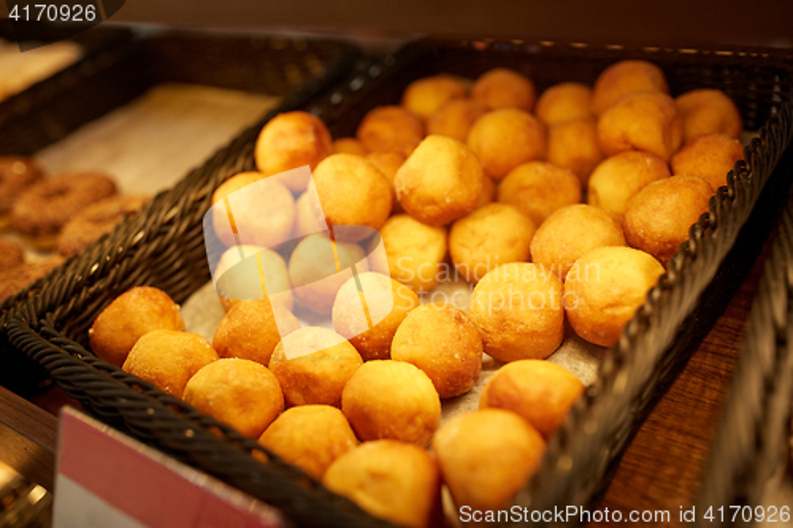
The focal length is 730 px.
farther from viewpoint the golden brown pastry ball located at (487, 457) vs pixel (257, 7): pixel (257, 7)
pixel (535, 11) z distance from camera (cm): 32.2
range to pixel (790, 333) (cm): 28.3
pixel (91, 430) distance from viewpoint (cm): 32.3
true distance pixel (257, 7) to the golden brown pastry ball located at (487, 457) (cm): 24.9
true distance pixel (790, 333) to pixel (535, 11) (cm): 16.9
